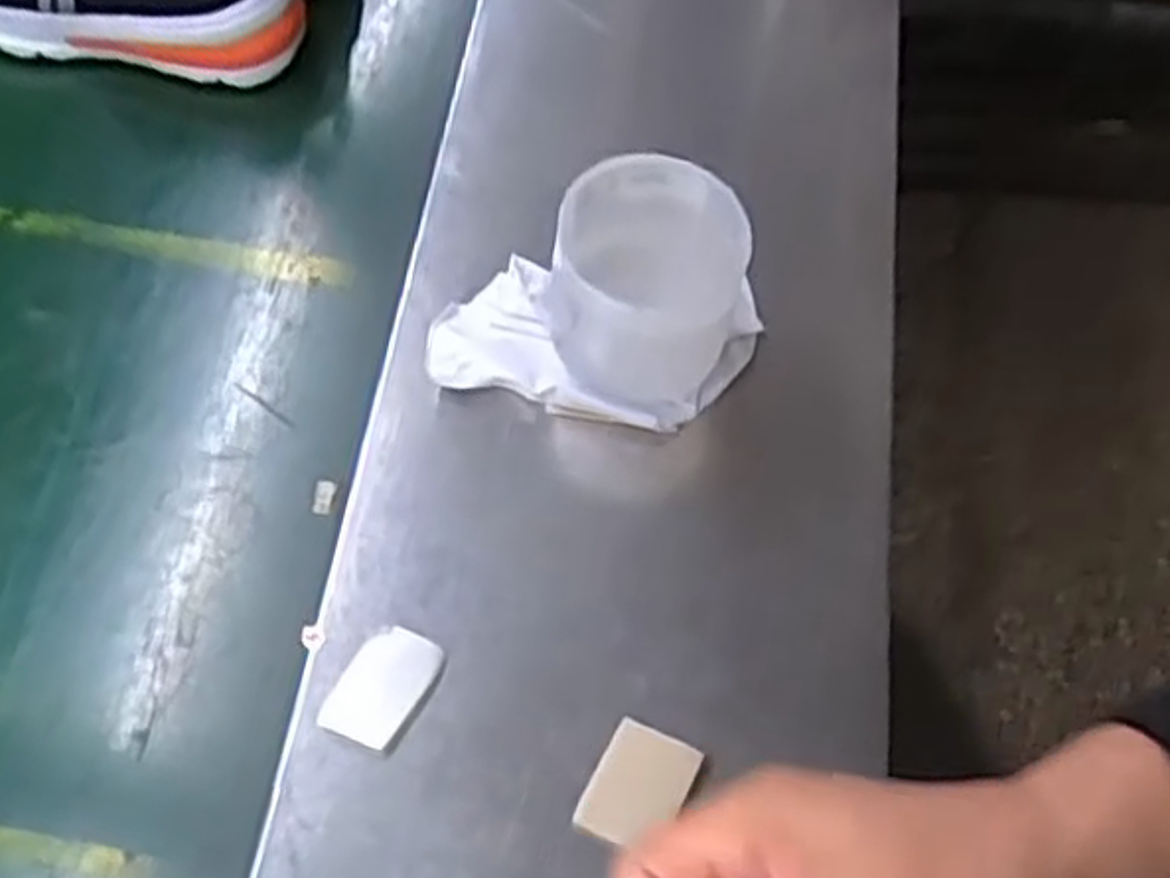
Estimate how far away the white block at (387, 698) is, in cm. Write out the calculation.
Edges: (418, 634), (346, 742)
Actual size: about 5.9 cm
Size in the image = sqrt((418 - 346)^2 + (742 - 634)^2) = 130 px
Focal length: about 1200 px
Depth = focal length * actual size / size in the image = 1200 * 5.9 / 130 = 54.5 cm
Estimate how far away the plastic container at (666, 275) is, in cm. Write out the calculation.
Edges: (653, 153), (653, 427)
Actual size: about 13.8 cm
Size in the image = 427 - 153 = 274 px
Depth = focal length * actual size / size in the image = 1200 * 13.8 / 274 = 60.4 cm
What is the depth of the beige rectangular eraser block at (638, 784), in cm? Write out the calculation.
Edges: (669, 735), (608, 849)
Actual size: about 5.7 cm
Size in the image = sqrt((669 - 608)^2 + (849 - 735)^2) = 129 px
Depth = focal length * actual size / size in the image = 1200 * 5.7 / 129 = 53.0 cm
